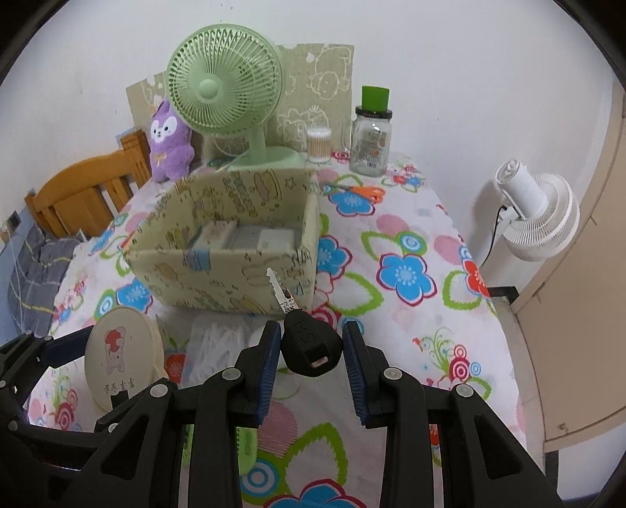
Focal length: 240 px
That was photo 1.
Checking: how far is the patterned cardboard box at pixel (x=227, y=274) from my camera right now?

Its depth is about 0.203 m.

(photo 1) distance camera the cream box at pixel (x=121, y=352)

Depth: 0.110 m.

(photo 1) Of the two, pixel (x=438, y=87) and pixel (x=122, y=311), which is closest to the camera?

The closer one is pixel (x=122, y=311).

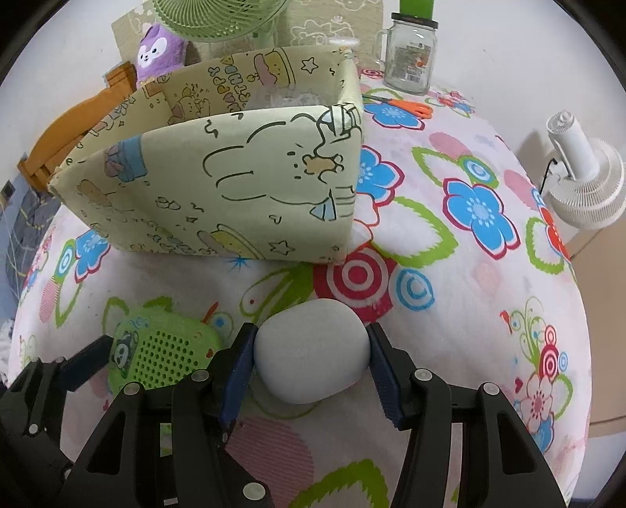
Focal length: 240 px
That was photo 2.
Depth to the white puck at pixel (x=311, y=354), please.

Depth: 0.103 m.

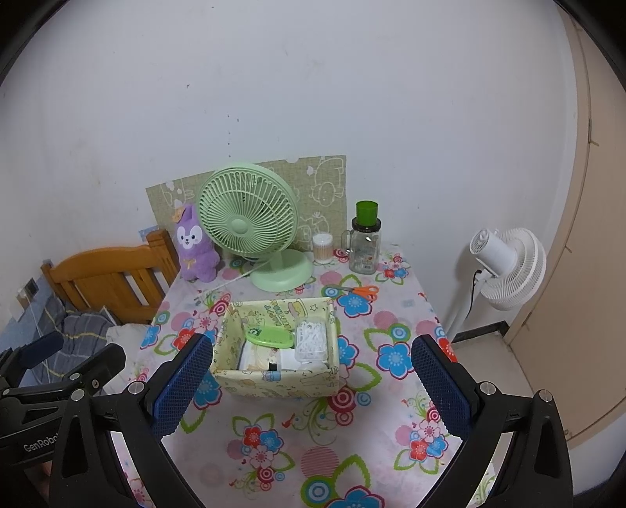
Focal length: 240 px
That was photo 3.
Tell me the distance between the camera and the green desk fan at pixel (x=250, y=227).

Roughly 0.455 m from the viewpoint.

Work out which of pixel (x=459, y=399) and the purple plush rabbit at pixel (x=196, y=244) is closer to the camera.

Pretty sure it's pixel (x=459, y=399).

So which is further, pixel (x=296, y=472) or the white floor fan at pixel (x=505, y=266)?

It would be the white floor fan at pixel (x=505, y=266).

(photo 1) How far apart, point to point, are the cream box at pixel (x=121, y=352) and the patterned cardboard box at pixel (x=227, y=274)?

Close to 0.114 m.

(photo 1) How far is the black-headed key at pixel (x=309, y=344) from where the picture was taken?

0.115 m, roughly.

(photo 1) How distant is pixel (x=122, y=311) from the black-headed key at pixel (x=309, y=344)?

The distance is about 0.128 m.

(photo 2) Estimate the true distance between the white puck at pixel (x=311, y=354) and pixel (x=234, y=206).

I get 0.074 m.

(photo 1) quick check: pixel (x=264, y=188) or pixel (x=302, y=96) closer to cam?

Pixel (x=264, y=188), it seems.

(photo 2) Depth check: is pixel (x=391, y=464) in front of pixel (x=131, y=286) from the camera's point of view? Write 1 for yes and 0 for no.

1

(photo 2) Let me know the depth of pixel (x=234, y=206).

Somewhere near 0.101 m.

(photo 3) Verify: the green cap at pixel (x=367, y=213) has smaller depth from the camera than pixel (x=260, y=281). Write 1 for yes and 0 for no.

1

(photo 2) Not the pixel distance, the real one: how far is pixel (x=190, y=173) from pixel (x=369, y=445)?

About 0.155 m.

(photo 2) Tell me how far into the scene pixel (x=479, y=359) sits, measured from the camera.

It's about 0.113 m away.

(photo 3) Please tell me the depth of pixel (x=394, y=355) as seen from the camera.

I'd say 0.432 m.

